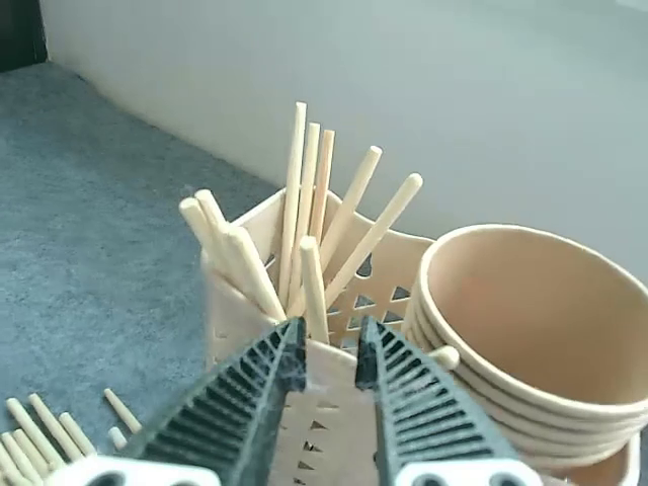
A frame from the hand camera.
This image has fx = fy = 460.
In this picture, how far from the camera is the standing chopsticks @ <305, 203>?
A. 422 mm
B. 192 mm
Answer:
B
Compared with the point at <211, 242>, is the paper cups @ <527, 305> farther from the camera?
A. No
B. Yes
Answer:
B
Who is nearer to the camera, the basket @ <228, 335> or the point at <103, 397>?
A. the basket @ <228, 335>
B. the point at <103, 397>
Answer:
A
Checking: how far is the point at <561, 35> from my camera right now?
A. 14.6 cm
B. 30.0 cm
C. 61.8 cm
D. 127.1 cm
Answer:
B
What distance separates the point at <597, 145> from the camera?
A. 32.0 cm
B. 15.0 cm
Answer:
A
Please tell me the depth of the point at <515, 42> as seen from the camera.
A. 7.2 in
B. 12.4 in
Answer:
B
